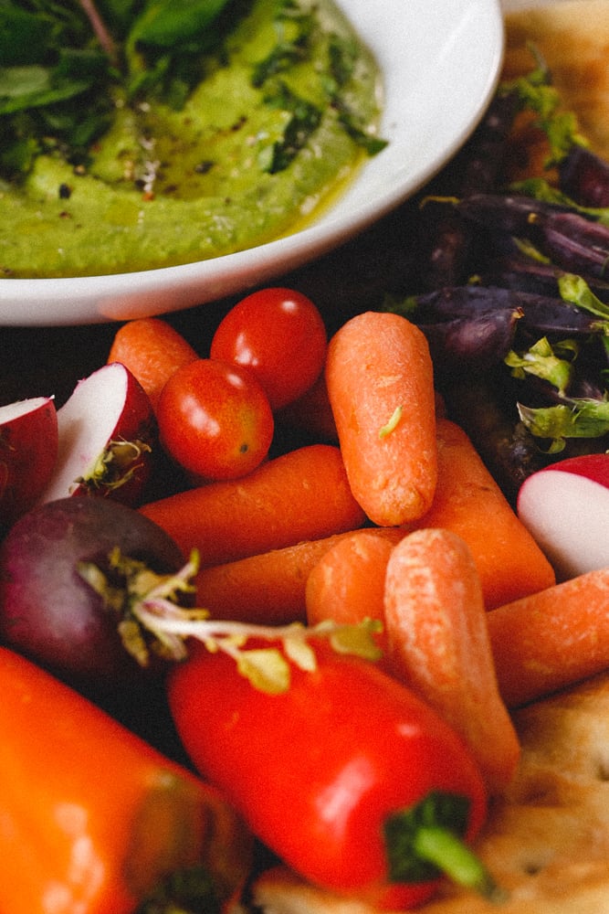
How far is the red cherry tomato at pixel (x=275, y=342) from me, looking through this camera? Answer: 0.246 m
Need depth of the orange baby carrot at pixel (x=448, y=644) from the camera. Answer: 0.193 m
Find out if the sliced radish at pixel (x=105, y=439) is farther than 0.1 m from the camera
True or false? Answer: True
